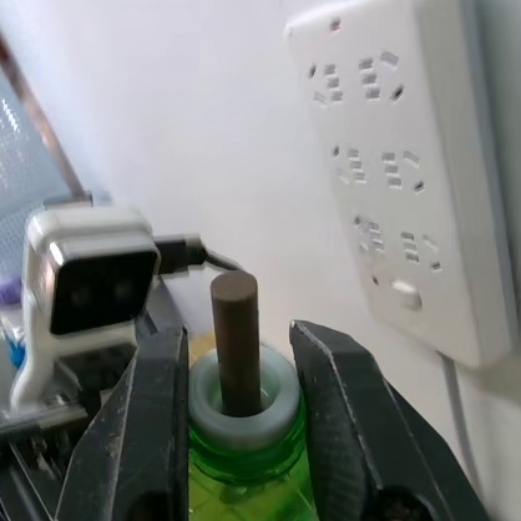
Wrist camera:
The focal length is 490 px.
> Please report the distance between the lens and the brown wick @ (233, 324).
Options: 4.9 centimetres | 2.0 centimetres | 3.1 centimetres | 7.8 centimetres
7.8 centimetres
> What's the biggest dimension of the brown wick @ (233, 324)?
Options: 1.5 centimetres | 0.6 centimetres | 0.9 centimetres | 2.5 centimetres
2.5 centimetres
